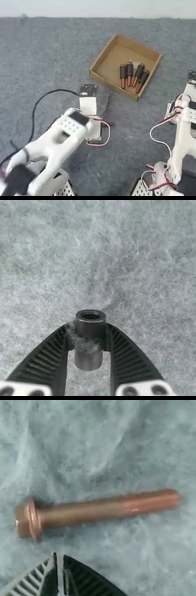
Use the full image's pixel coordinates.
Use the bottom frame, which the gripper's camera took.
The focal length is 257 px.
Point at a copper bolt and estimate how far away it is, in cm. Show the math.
Pixel: (98, 512)
Edges: (14, 520), (162, 510)
Apparent size = √((162 − 14)² + (520 − 510)²) = 148 px
Actual size ≈ 7.1 cm
Distance = focal length × actual size / apparent size = 257 × 7.1 / 148 = 12.3 cm
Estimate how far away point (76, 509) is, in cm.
12.2
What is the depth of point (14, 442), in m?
0.113
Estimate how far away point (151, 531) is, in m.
0.132
